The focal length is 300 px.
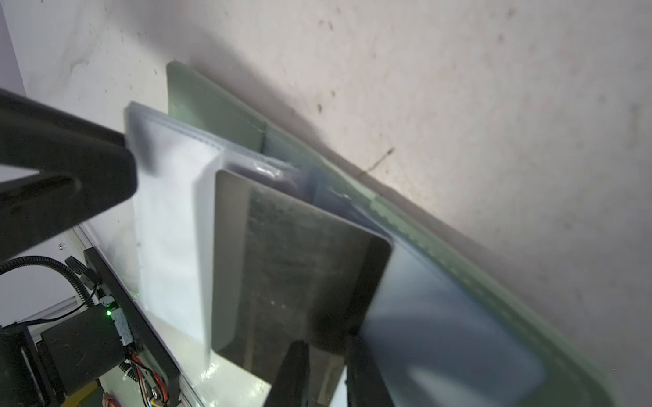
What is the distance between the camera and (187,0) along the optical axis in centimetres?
10.6

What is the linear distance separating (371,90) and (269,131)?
0.039 m

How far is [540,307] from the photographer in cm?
6.4

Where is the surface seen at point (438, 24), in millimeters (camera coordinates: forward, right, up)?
(58, 23, 34)

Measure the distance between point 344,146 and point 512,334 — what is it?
0.190 feet

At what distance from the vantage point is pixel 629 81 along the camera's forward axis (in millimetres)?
45

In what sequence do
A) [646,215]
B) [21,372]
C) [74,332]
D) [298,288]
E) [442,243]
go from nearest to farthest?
[646,215] < [442,243] < [298,288] < [21,372] < [74,332]

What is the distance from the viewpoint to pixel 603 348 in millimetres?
60

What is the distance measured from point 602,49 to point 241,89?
0.093m

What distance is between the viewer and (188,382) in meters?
0.256

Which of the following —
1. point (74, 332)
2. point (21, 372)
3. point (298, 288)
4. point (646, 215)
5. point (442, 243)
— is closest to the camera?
point (646, 215)

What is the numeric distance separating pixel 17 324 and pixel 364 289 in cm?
33.7

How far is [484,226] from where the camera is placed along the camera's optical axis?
6.6 centimetres

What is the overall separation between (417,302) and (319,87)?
60mm

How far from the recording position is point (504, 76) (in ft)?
0.179

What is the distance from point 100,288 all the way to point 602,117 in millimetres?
408

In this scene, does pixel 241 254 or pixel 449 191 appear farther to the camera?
pixel 241 254

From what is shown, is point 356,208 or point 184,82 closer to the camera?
point 356,208

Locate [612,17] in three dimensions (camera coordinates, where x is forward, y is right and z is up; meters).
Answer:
(0.044, 0.044, 0.027)

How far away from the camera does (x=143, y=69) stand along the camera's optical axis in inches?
5.60

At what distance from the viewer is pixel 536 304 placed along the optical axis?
6.4 centimetres

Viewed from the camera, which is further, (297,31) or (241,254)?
(241,254)

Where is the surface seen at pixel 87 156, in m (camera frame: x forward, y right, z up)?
(0.082, -0.067, 0.012)
